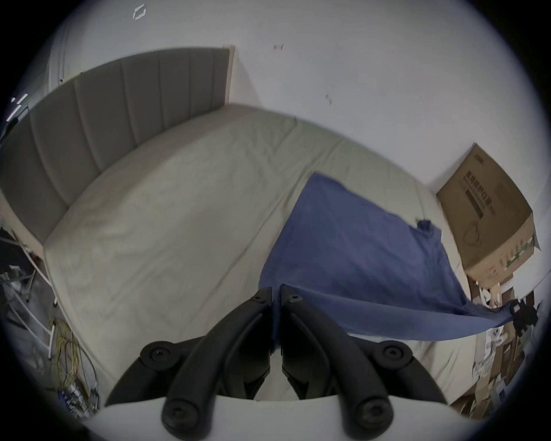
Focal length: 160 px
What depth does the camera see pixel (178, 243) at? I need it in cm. about 25.6 centimetres
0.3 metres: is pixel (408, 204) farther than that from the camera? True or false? true
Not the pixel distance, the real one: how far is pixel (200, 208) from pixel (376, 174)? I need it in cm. about 66.1 centimetres
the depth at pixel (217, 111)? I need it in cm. about 68.9 centimetres
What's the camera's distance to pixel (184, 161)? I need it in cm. about 39.3 centimetres
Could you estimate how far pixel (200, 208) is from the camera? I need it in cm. about 31.0 centimetres
